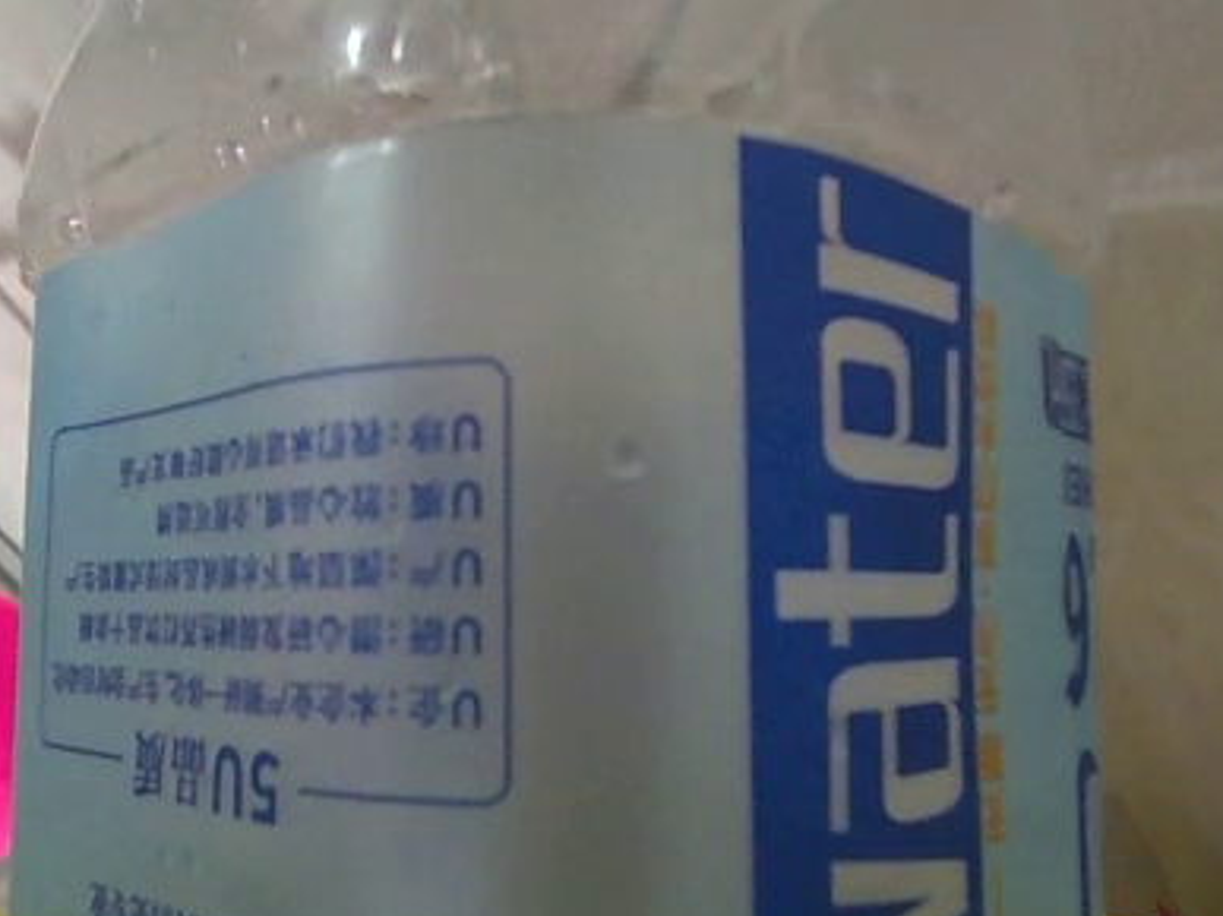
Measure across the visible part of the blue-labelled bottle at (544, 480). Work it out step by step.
True size ≈ 6.1 cm
Endpoints: (30, 480), (1088, 480)
Size in pixels = 1088 − 30 = 1058 px
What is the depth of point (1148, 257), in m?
0.181
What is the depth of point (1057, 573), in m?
0.067
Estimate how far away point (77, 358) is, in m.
0.071
